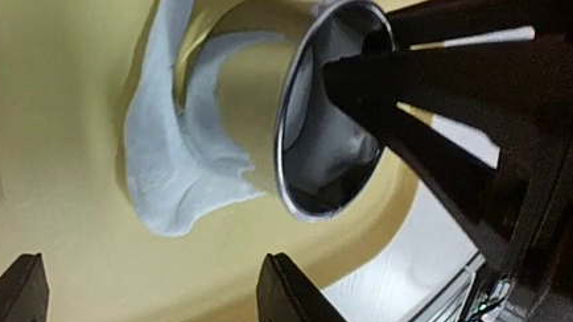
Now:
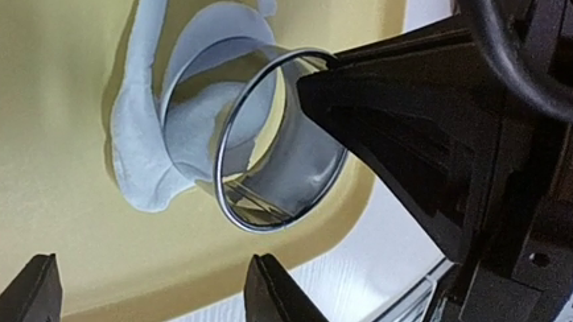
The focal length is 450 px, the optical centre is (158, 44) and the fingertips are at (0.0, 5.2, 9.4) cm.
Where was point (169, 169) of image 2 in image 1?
[193, 185]
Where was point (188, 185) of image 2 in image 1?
[213, 206]
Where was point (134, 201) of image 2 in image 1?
[151, 223]
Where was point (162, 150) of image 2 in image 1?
[186, 161]
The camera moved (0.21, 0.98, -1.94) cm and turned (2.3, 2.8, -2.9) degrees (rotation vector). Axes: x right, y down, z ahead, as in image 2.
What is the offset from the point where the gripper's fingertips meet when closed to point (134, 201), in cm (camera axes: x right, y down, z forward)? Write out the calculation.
Same point in image 1: (151, 223)
Lens distortion: too large to triangulate
Depth ≈ 14.8 cm
Right of the camera ≈ -0.9 cm
Down from the camera ≈ 5.4 cm
From the fingertips = (right, down, depth) − fingertips = (-0.9, 5.4, 14.8) − (0.0, 5.2, 9.4) = (-0.9, 0.2, 5.4) cm
Between the fingers? no
